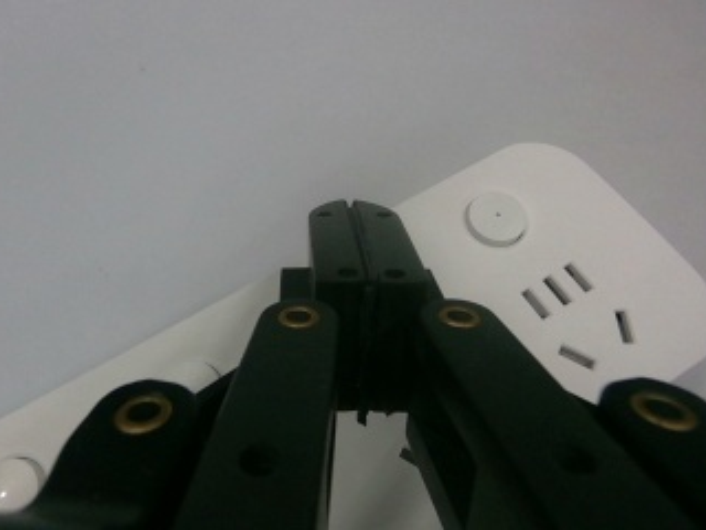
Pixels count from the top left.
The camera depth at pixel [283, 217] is 6.2 inches.
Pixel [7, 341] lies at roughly 5.4 inches from the camera.
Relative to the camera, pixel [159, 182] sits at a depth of 6.4 inches.
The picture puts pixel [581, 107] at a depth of 7.0 inches.
